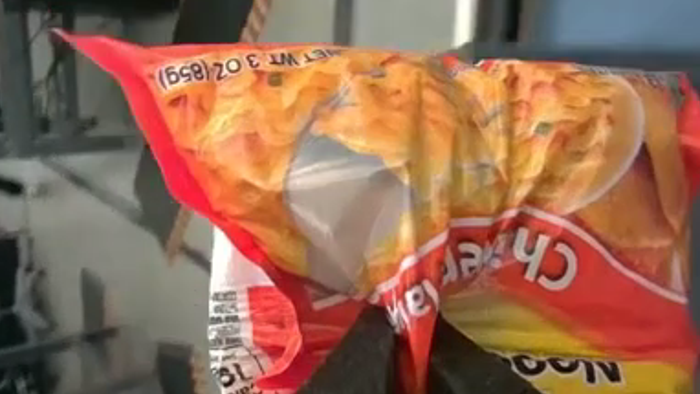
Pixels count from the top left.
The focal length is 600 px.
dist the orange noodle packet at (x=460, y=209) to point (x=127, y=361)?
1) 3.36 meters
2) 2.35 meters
1) 3.36 meters
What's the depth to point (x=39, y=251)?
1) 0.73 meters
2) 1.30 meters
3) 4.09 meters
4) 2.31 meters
3) 4.09 meters
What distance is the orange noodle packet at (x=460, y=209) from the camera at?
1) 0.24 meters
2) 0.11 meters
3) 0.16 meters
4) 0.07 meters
2) 0.11 meters
